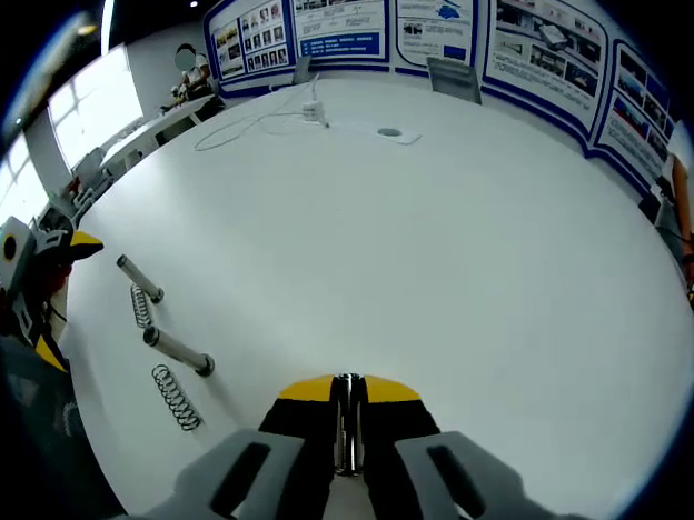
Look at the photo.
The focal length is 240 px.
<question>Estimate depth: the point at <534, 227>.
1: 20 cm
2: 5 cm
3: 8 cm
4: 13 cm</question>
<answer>1</answer>
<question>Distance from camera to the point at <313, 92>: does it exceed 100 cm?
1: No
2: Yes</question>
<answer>1</answer>
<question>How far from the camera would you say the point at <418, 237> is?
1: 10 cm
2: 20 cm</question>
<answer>2</answer>
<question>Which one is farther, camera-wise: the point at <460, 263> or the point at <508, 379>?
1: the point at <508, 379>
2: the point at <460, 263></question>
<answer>2</answer>
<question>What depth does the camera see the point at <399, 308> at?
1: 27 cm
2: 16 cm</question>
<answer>2</answer>
